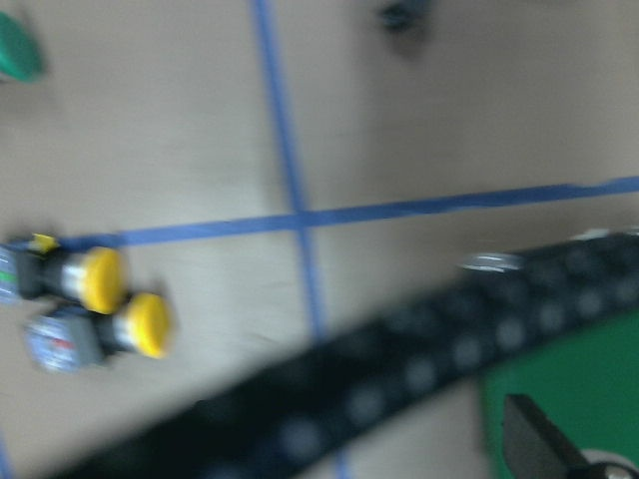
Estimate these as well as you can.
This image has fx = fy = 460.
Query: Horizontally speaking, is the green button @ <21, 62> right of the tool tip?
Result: no
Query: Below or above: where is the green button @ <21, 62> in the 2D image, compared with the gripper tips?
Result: The green button @ <21, 62> appears above the gripper tips in the 2D image.
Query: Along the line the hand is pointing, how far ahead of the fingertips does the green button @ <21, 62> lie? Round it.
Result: Counting only the direction the gripper points, the green button @ <21, 62> is ahead of the jaw tips by 11 centimetres.
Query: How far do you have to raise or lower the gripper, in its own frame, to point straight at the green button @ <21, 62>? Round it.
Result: For the arm to point straight at the green button @ <21, 62>, its up/down shift in the end effector's frame is 14 centimetres up.
